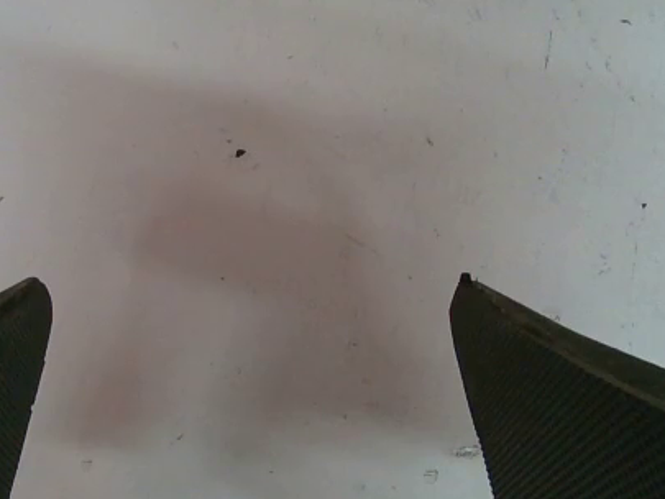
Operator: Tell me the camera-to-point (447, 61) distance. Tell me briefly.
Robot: The range from the camera to point (447, 61) is 8.9 inches.
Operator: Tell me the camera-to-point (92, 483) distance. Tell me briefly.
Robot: The range from the camera to point (92, 483) is 6.9 inches.
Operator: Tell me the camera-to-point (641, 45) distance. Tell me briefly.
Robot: The range from the camera to point (641, 45) is 9.1 inches.
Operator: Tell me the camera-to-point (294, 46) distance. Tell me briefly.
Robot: The range from the camera to point (294, 46) is 8.8 inches.
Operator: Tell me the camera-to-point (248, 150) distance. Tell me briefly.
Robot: The range from the camera to point (248, 150) is 8.3 inches.
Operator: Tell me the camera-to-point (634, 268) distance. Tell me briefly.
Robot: The range from the camera to point (634, 268) is 8.1 inches.
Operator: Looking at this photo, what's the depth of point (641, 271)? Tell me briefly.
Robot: Looking through the camera, point (641, 271) is about 8.1 inches away.
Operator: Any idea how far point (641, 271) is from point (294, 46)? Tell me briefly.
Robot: As the crow flies, point (641, 271) to point (294, 46) is 5.2 inches.
